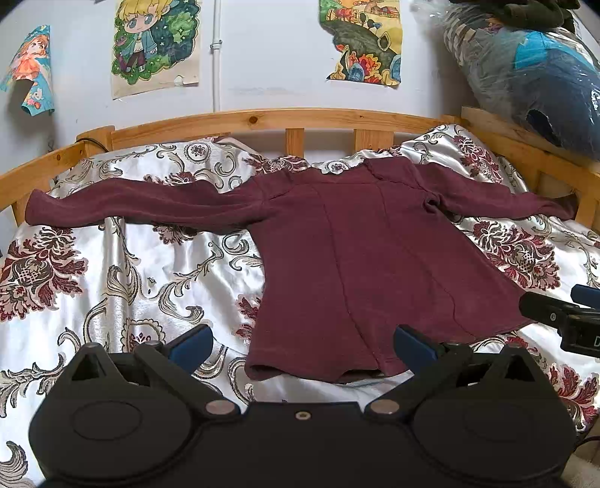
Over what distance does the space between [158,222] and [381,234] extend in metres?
0.36

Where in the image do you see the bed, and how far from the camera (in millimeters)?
[124, 270], 291 millimeters

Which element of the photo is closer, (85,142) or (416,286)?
(416,286)

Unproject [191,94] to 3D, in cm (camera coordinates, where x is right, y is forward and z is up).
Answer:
(-29.9, 61.2, 44.2)

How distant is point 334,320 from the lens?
302 mm

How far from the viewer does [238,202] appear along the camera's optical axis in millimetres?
497

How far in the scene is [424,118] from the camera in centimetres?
70.4

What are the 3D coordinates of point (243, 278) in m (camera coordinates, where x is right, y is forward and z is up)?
(-0.081, 0.374, -0.026)

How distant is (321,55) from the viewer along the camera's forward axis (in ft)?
2.06

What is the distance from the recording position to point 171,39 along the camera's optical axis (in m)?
0.51

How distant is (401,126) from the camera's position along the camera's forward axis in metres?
0.70

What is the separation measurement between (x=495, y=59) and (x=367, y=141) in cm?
44.4

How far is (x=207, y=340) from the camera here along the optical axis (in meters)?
0.13

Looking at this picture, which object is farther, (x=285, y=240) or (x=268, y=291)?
(x=285, y=240)

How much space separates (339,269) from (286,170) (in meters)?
0.33

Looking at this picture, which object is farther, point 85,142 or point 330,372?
point 85,142

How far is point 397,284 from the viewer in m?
0.35

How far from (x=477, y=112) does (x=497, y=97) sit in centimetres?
17.7
